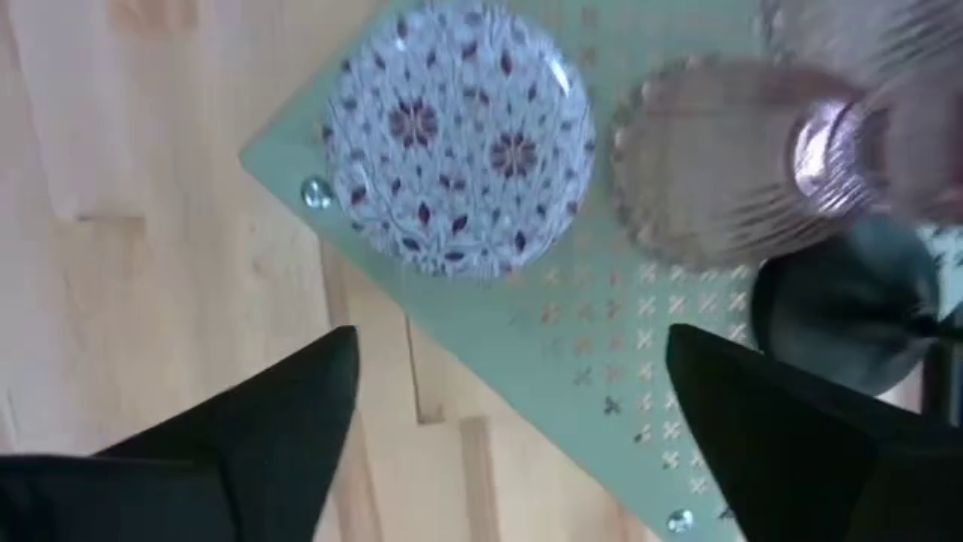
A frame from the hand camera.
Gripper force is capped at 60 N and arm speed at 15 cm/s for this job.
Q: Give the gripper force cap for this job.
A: 60 N
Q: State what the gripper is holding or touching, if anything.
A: The gripper does not appear to be holding anything between its open fingers.
Q: Left of the end effector or right of it, where's the spot at (x=458, y=158)?
A: left
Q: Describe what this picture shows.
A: Seen from above, a round floral-patterned item, ridged clear glassware and a dark rounded object sit on or around a pale green board with small cross-shaped cutouts, on a light wooden surface, with two black gripper fingers in front.
Q: How far is the spot at (x=458, y=158) beyond where the jaws currently end, along the gripper axis, in m? A rough figure will do.
A: approximately 0.05 m
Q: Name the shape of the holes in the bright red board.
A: The board is pale green, not red; its holes are cross-shaped.
